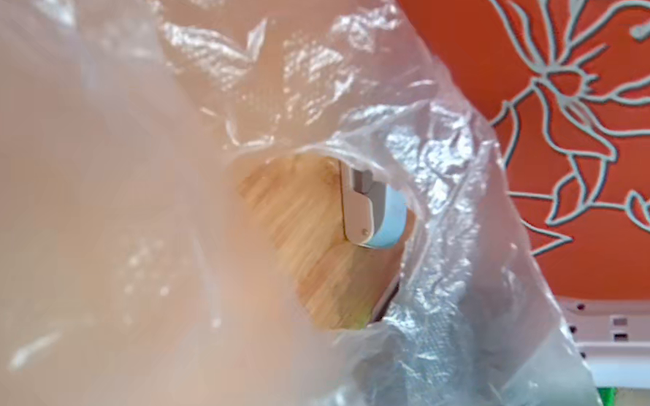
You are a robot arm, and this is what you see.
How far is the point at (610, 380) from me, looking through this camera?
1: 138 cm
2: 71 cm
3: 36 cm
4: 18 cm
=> 3
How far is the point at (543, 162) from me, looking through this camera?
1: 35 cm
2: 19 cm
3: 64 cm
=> 3
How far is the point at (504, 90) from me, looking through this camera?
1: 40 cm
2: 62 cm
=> 2
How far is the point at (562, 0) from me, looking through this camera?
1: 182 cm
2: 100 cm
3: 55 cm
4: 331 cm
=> 3
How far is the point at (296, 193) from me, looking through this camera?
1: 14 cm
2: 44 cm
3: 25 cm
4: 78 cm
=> 2
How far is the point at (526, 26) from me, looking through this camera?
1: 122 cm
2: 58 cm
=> 2
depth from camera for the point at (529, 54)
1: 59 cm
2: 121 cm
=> 1
